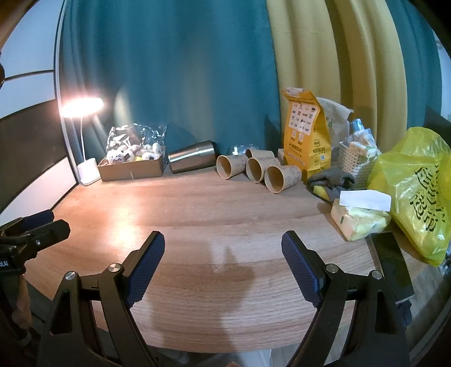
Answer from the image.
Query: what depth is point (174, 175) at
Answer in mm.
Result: 551
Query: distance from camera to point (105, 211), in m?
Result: 0.389
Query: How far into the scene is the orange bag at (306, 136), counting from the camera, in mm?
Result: 410
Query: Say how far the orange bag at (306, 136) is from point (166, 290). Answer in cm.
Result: 46.2
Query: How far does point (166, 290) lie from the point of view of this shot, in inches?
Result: 8.6
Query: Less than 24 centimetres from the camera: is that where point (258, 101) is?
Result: nope
